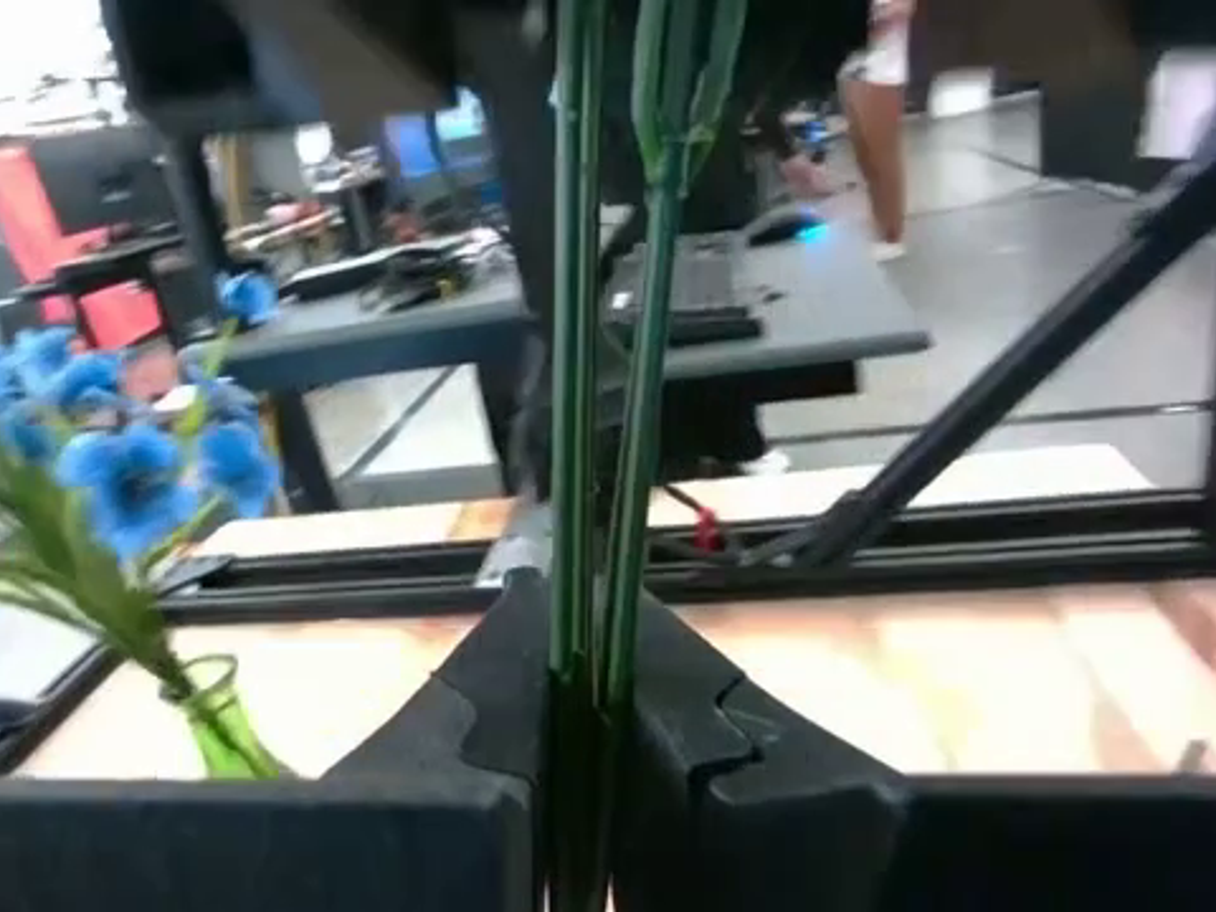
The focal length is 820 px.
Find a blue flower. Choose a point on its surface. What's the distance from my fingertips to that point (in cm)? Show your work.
Where the fingertips would meet: pixel (564, 607), depth ≈ 11.0 cm
Blue flower: pixel (122, 467), depth ≈ 20.7 cm
Forward = object depth - fingertip depth = 20.7 - 11.0 = 9.7 cm
Right of the fingertips ≈ -10.3 cm
Down from the fingertips ≈ -1.8 cm
Total distance = √(forward² + right² + down²) = √(9.7² + (-10.3)² + (-1.8)²) = 14.3 cm
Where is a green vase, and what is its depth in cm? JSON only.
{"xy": [236, 756], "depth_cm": 35.7}
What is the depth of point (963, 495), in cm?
57.0
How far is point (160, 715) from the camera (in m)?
0.55
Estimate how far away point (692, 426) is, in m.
0.84
